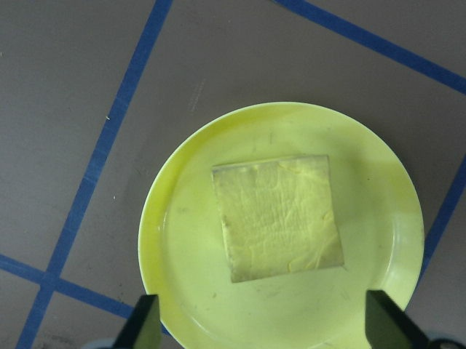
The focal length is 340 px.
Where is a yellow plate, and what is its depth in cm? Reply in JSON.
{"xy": [308, 309], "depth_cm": 23.8}
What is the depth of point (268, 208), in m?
0.222
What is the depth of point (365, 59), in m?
0.228
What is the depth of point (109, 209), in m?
0.230
